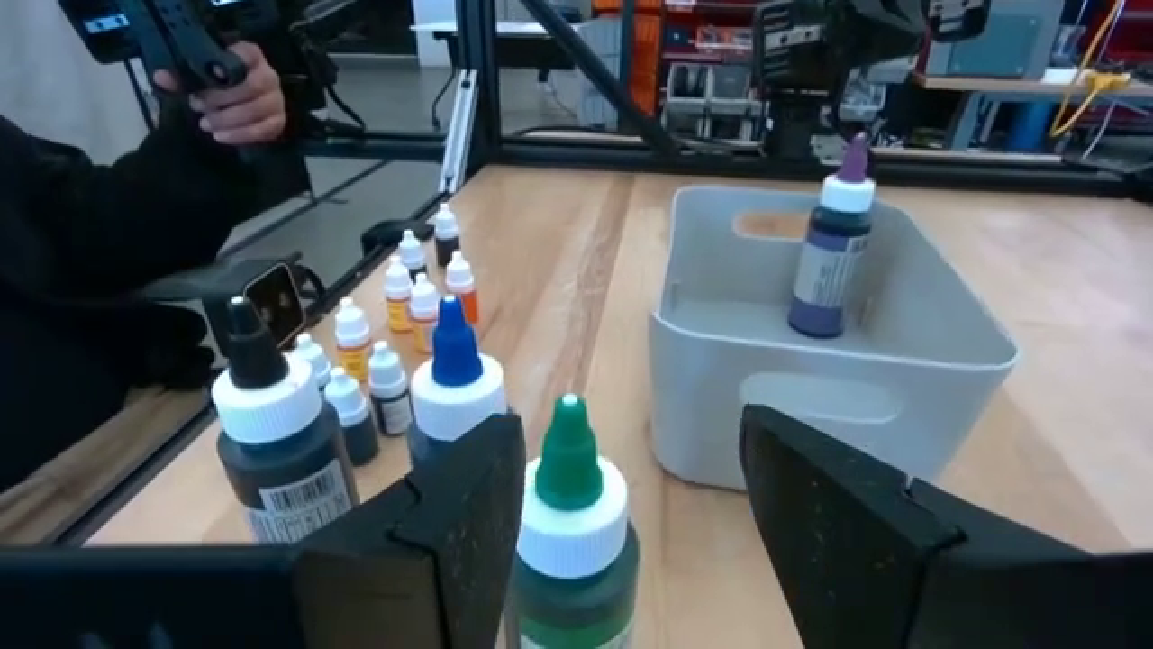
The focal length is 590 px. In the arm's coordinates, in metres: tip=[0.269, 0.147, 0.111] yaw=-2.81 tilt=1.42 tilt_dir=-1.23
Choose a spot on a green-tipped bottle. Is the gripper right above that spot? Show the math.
Green-tipped bottle: at (579, 548)
Where the gripper would land: (633, 598)
Error right in the image ≈ -0.013 m
Error up in the image ≈ 0.000 m
Image right, in the arm's axes = (cos(yaw), sin(yaw)) = (cos(-2.81), sin(-2.81)) = (-0.946, -0.326)
Image up, in the arm's axes = (-sin(yaw), cos(yaw)) = (0.326, -0.946)
Move = error right · image right + error up · image up = -0.013 · (-0.946, -0.326) + 0.000 · (0.326, -0.946) = (0.012, 0.004) m
Goal = tip + move = (0.269, 0.147) + (0.012, 0.004) = (0.281, 0.151) m
Distance to move = √(0.012² + 0.004²) = 0.013 m
Lined up (within 0.02 m)? 0.013 < 0.02, so yes
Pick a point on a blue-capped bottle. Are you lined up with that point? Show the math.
Blue-capped bottle: at (458, 379)
Where the gripper would land: (633, 598)
Error right in the image ≈ -0.047 m
Error up in the image ≈ 0.052 m
Image right, in the arm's axes = (cos(yaw), sin(yaw)) = (cos(-2.81), sin(-2.81)) = (-0.946, -0.326)
Image up, in the arm's axes = (-sin(yaw), cos(yaw)) = (0.326, -0.946)
Move = error right · image right + error up · image up = -0.047 · (-0.946, -0.326) + 0.052 · (0.326, -0.946) = (0.061, -0.034) m
Goal = tip + move = (0.269, 0.147) + (0.061, -0.034) = (0.330, 0.113) m
Distance to move = √(0.061² + (-0.034)²) = 0.070 m
Lined up (within 0.02 m)? 0.070 ≥ 0.02, so no
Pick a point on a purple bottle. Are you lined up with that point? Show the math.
Purple bottle: at (838, 224)
Where the gripper would land: (633, 598)
Error right in the image ≈ 0.134 m
Error up in the image ≈ 0.234 m
Image right, in the arm's axes = (cos(yaw), sin(yaw)) = (cos(-2.81), sin(-2.81)) = (-0.946, -0.326)
Image up, in the arm's axes = (-sin(yaw), cos(yaw)) = (0.326, -0.946)
Move = error right · image right + error up · image up = 0.134 · (-0.946, -0.326) + 0.234 · (0.326, -0.946) = (-0.050, -0.265) m
Goal = tip + move = (0.269, 0.147) + (-0.050, -0.265) = (0.219, -0.118) m
Distance to move = √((-0.050)² + (-0.265)²) = 0.270 m
Lined up (within 0.02 m)? 0.270 ≥ 0.02, so no
